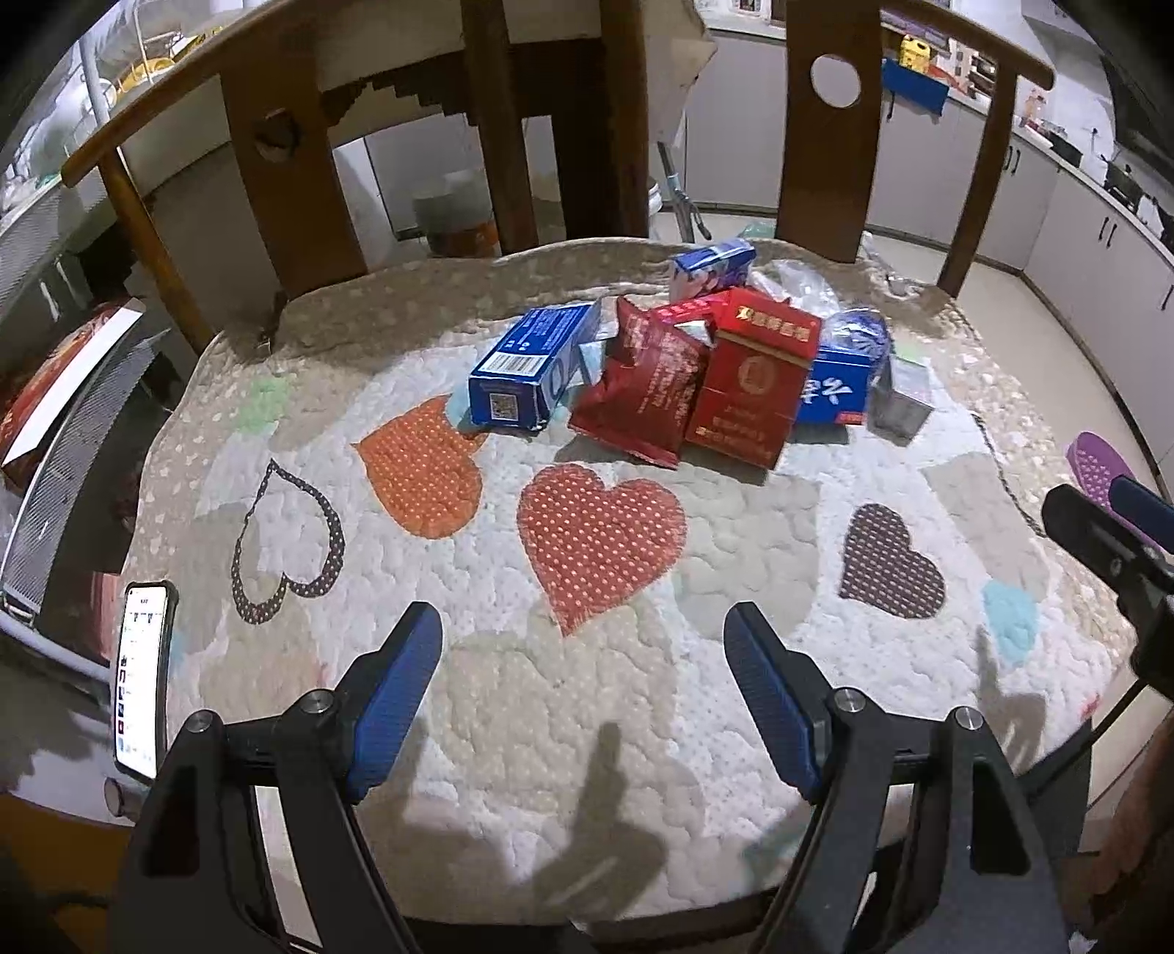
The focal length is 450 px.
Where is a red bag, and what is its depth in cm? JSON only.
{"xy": [654, 369], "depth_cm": 23.4}
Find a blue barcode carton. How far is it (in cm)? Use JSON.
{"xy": [519, 382], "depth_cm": 25.7}
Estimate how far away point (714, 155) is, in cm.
118.8
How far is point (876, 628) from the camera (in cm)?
19.3
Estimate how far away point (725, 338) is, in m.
0.226
